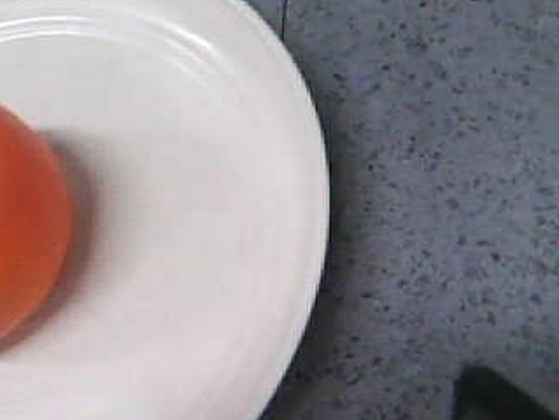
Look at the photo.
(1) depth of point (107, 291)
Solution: ~24.3cm
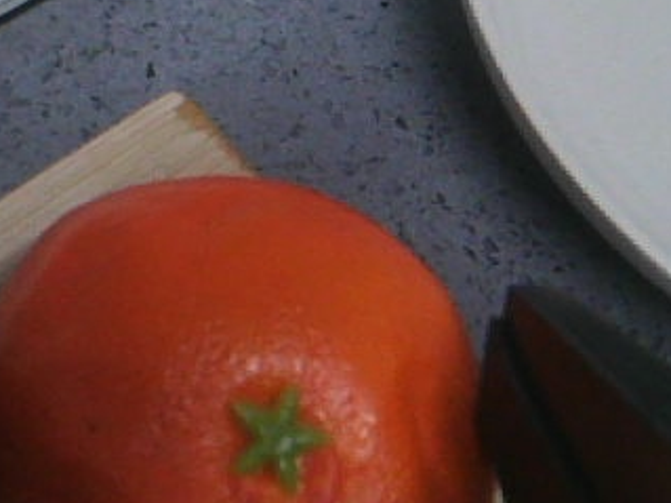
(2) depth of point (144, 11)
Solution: ~20.6cm
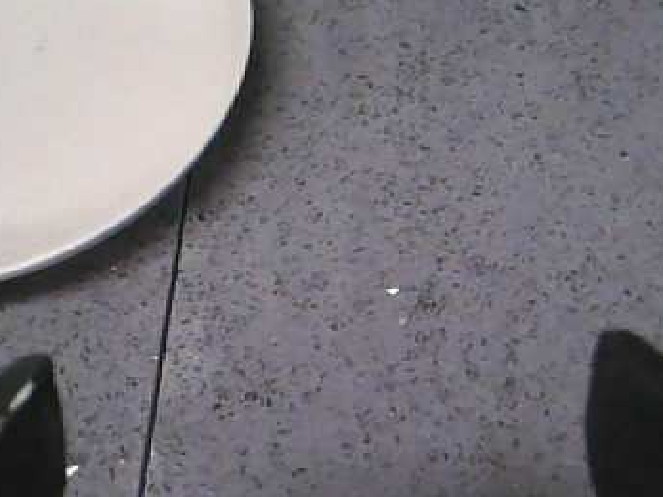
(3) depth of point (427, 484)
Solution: ~27.2cm
